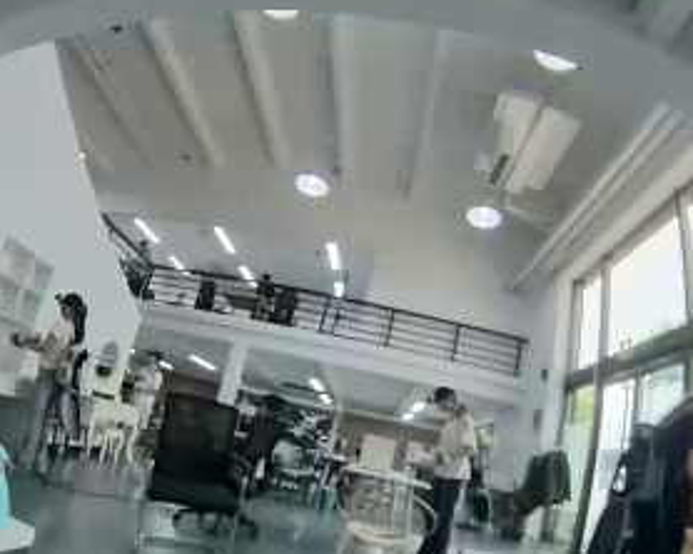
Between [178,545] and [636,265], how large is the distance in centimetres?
553.0

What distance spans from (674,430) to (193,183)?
8.258 m

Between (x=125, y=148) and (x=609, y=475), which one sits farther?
(x=125, y=148)

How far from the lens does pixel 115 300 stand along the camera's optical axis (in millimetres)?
4378

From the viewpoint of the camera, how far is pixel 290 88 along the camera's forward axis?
19.383 feet

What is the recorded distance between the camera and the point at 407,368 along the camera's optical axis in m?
5.886

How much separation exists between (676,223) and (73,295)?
19.488ft

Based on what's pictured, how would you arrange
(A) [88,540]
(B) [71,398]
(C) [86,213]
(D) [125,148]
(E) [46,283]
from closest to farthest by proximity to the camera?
1. (A) [88,540]
2. (B) [71,398]
3. (E) [46,283]
4. (C) [86,213]
5. (D) [125,148]

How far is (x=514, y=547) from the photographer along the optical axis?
3503 mm

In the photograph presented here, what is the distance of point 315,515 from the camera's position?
3.483 meters

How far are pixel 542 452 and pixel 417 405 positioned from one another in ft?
9.712

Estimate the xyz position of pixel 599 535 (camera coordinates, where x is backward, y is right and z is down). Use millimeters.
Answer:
(-1302, 1259, 1176)

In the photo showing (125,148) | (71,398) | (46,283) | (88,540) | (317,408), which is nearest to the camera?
(88,540)

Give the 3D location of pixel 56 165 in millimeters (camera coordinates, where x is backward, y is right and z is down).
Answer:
(-3242, -2687, -1206)

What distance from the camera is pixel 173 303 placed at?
664.7 centimetres

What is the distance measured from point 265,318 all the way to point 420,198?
352.5 cm

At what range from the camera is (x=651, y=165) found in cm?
358.7

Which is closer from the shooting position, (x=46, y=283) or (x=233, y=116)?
(x=46, y=283)

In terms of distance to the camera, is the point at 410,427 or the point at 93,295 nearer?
the point at 93,295

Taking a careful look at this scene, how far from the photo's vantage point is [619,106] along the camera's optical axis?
406.6 cm

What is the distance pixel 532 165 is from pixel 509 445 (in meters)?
4.293

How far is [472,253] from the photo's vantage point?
6.905 meters

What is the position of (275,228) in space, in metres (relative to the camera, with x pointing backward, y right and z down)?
(-7.260, -1.314, -0.929)
